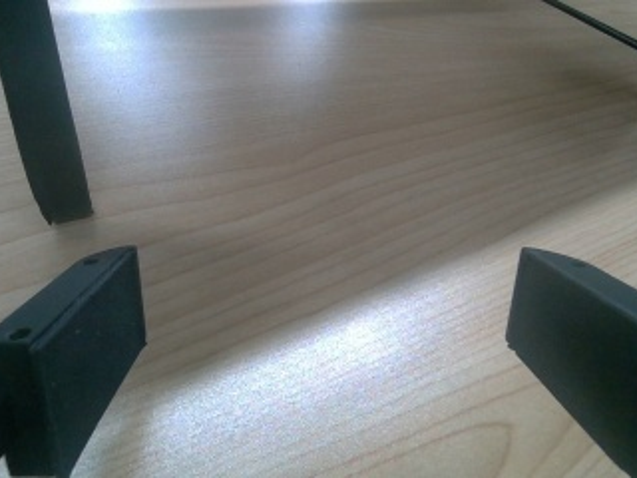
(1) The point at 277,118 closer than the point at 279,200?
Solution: no
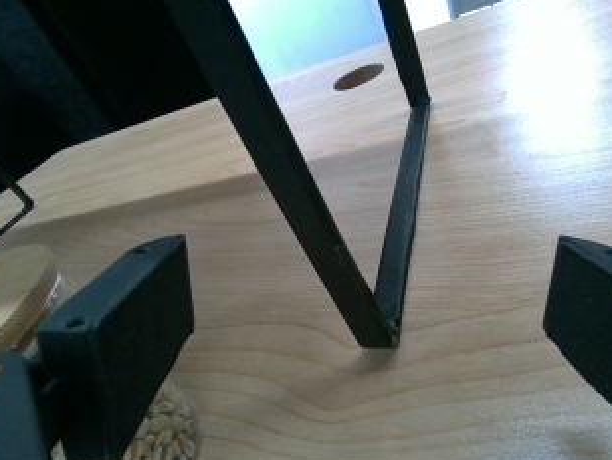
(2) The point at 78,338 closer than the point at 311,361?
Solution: yes
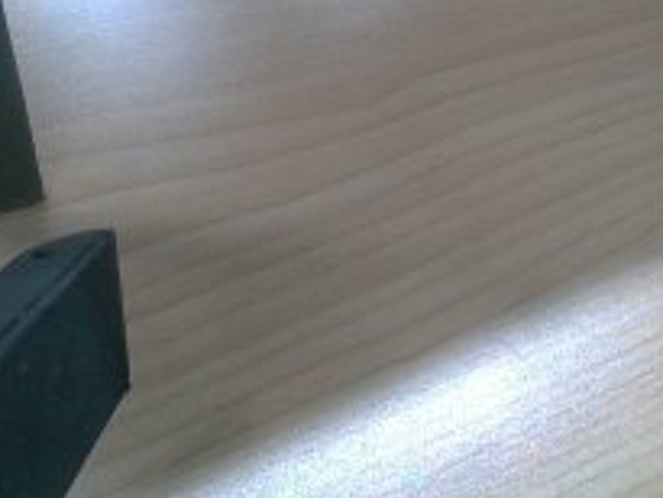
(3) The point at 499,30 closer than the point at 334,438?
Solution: no
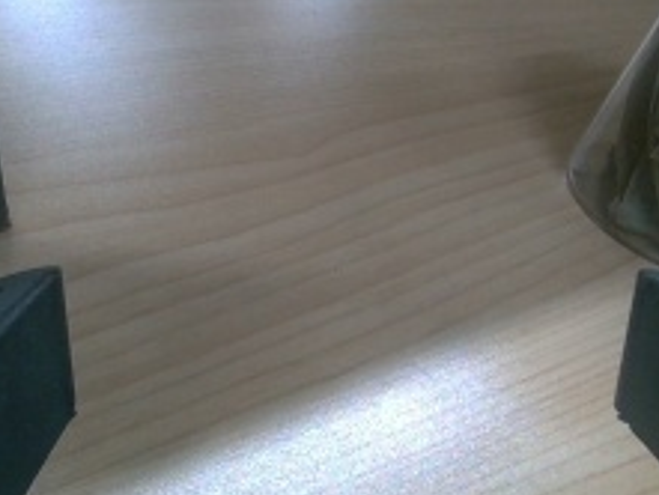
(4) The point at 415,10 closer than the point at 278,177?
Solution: no
